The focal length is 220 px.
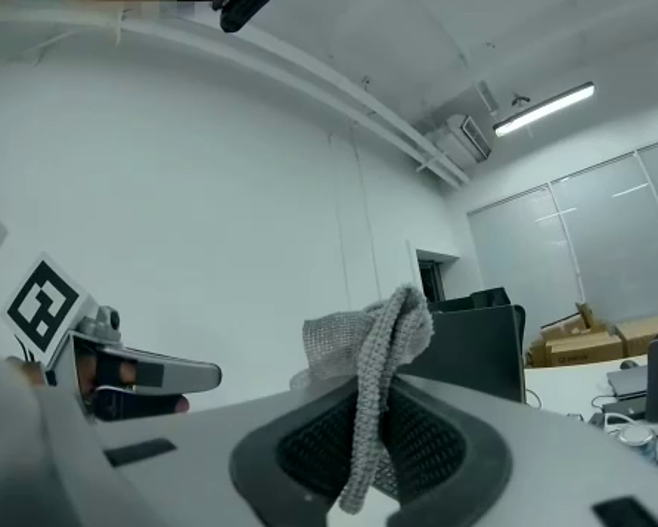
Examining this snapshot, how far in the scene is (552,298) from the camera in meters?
1.76

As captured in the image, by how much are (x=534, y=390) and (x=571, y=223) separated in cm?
232.3

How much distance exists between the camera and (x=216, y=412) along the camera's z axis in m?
0.07

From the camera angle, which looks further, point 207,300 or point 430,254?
point 430,254

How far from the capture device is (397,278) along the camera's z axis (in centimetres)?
187.8

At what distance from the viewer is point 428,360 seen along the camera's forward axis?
0.57 metres

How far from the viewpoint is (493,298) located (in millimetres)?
1387

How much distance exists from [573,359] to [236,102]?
11.321 ft

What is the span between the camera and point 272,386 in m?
1.11

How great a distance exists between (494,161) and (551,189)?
86.3 cm

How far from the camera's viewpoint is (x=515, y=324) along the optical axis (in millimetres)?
369

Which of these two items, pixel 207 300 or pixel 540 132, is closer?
pixel 207 300

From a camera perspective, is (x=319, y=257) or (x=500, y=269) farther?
(x=500, y=269)

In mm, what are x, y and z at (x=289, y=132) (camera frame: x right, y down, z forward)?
(-334, -1019, 1628)

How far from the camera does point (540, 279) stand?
1889mm

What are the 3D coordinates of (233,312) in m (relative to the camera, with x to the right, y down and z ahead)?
(-0.489, 0.243, 1.117)

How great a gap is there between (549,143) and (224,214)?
3.50m
